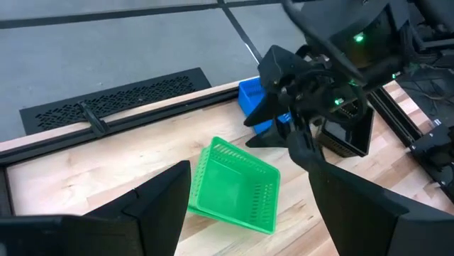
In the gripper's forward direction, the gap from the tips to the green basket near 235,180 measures 11.3 inches.
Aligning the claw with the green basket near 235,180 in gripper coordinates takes 0.1 inches right and 7.3 inches down.
